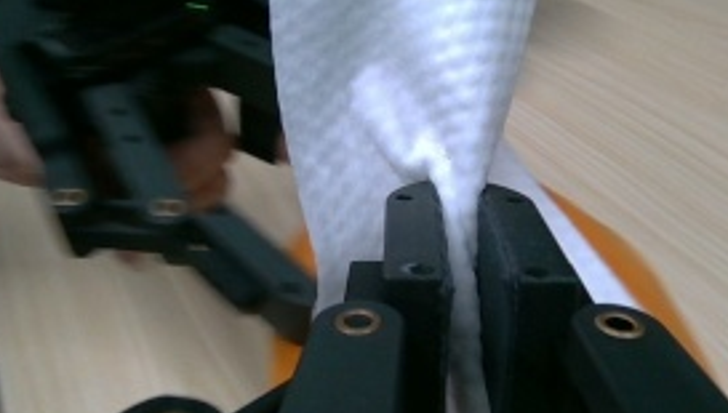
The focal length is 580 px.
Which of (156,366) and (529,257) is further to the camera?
(156,366)

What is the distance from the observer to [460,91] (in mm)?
103

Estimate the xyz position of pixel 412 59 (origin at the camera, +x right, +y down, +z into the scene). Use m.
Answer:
(0.009, -0.028, 0.109)

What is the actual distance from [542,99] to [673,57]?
0.355 feet

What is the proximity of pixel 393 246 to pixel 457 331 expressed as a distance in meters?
0.023

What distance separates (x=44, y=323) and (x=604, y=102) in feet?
1.095

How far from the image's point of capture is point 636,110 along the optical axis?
34.9cm

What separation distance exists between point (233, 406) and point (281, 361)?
0.083ft

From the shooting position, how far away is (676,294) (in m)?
0.253

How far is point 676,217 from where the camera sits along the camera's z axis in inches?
11.25

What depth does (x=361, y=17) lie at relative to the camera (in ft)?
0.361

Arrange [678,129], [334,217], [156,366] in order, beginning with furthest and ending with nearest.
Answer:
[678,129] > [156,366] > [334,217]

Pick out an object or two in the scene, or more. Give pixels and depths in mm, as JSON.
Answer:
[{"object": "white wipe", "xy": [398, 67], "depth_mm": 112}]

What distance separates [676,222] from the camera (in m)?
0.283

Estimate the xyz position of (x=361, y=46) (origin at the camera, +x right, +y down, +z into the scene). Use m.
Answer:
(0.000, -0.031, 0.112)

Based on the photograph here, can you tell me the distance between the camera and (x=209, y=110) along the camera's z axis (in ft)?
0.688

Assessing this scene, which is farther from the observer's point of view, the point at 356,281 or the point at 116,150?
the point at 116,150

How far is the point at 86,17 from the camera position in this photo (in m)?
0.167
